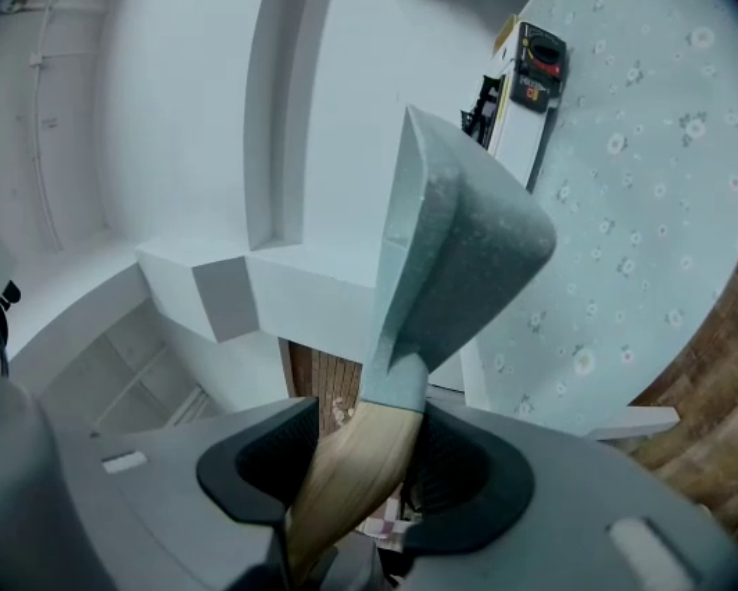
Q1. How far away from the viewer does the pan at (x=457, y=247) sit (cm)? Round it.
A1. That's 5 cm.

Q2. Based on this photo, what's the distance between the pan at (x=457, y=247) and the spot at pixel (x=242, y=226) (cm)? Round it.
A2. That's roughly 85 cm.

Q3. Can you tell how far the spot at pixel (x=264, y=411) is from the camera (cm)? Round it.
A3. It's 7 cm away.

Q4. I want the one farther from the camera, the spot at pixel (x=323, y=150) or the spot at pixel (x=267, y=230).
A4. The spot at pixel (x=267, y=230) sits farther back.

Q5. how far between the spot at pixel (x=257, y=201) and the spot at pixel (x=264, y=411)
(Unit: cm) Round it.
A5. My estimate is 76 cm.

